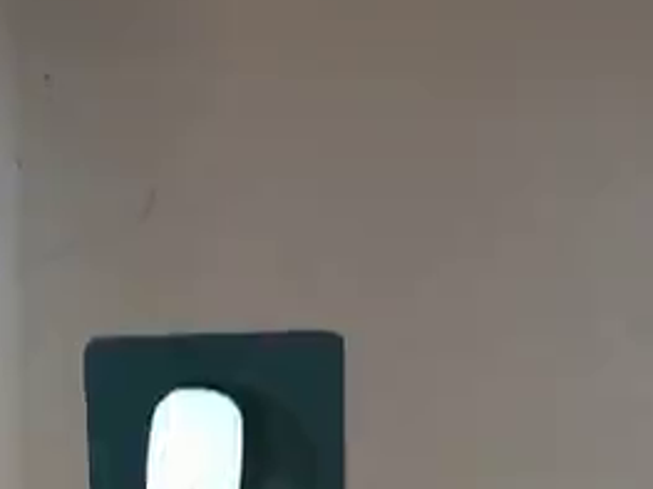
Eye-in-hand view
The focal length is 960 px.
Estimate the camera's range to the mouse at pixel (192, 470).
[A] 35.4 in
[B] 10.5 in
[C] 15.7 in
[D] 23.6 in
D
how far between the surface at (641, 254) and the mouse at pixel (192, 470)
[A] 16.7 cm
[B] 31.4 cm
B
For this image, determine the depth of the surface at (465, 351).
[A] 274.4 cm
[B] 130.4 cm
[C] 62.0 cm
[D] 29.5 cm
C
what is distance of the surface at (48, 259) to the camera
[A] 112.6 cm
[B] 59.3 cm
B
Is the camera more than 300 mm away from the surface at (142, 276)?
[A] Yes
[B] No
A
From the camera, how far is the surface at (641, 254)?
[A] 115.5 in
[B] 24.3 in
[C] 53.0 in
B
